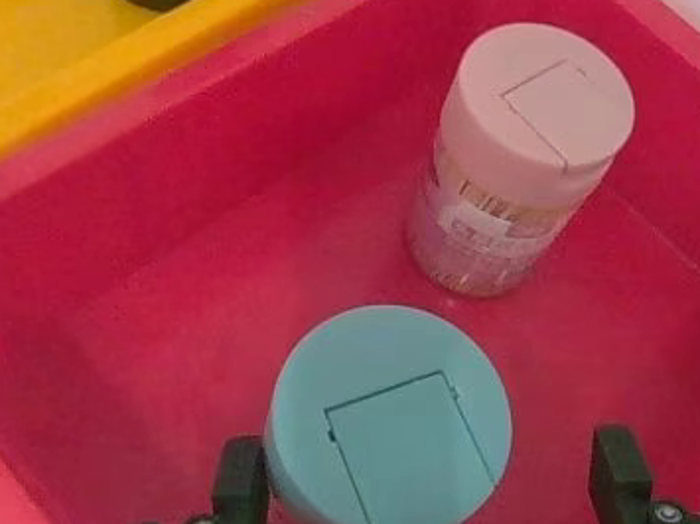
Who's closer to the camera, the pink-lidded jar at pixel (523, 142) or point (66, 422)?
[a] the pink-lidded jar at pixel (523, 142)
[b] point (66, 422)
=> a
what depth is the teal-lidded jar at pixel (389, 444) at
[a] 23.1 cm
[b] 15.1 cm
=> b
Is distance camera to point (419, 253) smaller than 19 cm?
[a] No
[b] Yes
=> a
